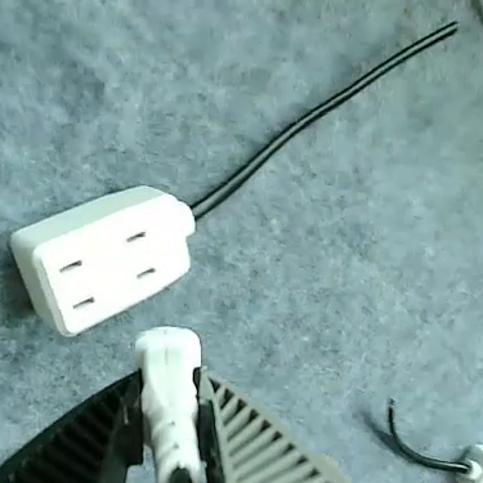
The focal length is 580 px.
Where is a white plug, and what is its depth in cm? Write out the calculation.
Pixel: (164, 358)
Opposite edges: (144, 412), (198, 408)
Span in the image = sqrt((198 - 144)^2 + (412 - 408)^2) = 54 px
True span: about 1.2 cm
Depth = focal length * true span / span in the image = 580 * 1.2 / 54 = 12.9 cm
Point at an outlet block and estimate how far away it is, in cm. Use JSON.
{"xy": [103, 258], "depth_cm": 17.6}
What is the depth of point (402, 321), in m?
0.336
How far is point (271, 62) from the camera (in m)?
0.226
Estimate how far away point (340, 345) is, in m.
0.308
